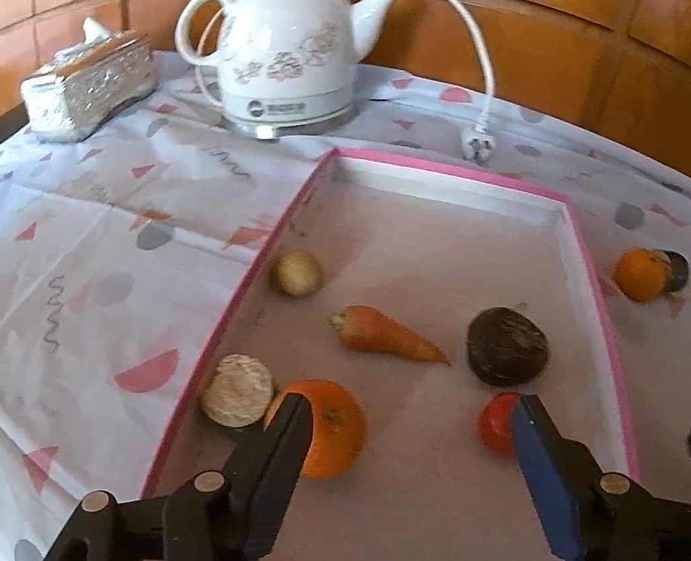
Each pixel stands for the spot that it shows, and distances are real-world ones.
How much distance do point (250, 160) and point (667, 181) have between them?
0.49m

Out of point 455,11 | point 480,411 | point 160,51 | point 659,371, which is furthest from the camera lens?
point 160,51

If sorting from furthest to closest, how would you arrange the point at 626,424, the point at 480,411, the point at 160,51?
the point at 160,51 > the point at 480,411 > the point at 626,424

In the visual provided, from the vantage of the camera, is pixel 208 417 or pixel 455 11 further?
pixel 455 11

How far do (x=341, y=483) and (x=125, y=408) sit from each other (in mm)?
113

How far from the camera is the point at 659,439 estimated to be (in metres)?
0.17

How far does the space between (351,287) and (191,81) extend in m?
0.46

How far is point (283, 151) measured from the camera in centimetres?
36.0

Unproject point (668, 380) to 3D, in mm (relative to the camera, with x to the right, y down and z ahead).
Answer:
(202, 64, 194)

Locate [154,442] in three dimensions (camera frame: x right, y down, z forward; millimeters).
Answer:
(-91, 73, 165)

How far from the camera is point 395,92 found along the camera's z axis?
448 mm

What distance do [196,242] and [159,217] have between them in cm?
5.1

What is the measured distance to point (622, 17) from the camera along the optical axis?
31.6 cm

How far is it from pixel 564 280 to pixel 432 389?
13.3 cm

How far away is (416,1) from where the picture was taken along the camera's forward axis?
404 millimetres

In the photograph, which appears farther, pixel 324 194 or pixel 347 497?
pixel 324 194

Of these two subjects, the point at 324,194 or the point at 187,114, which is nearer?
the point at 324,194

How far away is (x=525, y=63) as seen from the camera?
0.41 meters

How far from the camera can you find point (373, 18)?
13.66 inches

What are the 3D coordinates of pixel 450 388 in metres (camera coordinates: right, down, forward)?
(0.050, 0.053, 0.189)

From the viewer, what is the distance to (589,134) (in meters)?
0.40

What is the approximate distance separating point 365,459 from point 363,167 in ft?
0.71

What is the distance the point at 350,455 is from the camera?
0.14 metres
